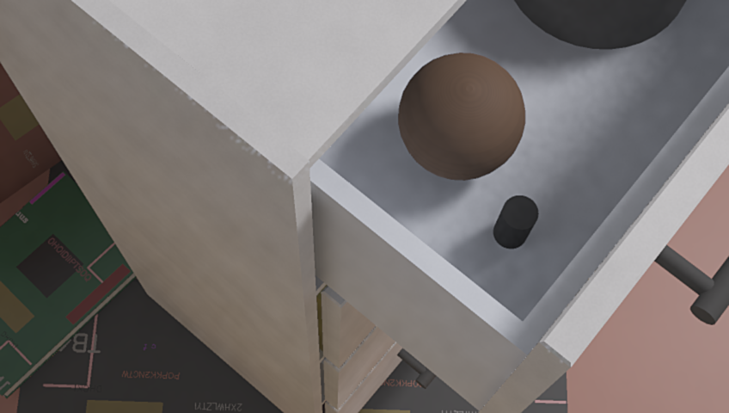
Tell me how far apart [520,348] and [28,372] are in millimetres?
686

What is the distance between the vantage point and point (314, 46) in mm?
342

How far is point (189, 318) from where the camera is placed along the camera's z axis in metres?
0.873

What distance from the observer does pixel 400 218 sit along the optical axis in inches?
19.15

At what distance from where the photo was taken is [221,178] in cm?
39.3

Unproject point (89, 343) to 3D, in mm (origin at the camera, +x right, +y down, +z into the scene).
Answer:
(-246, 123, 949)

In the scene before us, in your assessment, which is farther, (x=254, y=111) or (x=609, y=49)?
(x=609, y=49)

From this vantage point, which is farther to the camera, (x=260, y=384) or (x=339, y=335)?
(x=260, y=384)

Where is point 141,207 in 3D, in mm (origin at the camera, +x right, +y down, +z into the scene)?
(-123, 1, 586)

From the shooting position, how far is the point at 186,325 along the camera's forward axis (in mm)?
935

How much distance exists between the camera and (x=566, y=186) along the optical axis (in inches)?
19.45

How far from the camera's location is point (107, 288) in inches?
37.43

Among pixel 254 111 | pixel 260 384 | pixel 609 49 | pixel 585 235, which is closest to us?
pixel 254 111

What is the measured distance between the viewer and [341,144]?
49.8 centimetres

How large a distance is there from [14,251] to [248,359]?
0.291 m

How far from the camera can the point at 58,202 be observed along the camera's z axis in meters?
0.977

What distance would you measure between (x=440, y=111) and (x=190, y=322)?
1.631 feet

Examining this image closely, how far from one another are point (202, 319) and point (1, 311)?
0.780 feet

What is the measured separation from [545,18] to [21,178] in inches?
24.56

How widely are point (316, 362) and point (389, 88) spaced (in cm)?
18.8

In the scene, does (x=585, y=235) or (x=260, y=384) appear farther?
(x=260, y=384)

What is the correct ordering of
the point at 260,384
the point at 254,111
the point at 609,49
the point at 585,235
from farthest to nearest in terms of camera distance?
1. the point at 260,384
2. the point at 609,49
3. the point at 585,235
4. the point at 254,111

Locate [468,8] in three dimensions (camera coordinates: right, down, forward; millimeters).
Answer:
(51, -98, 524)
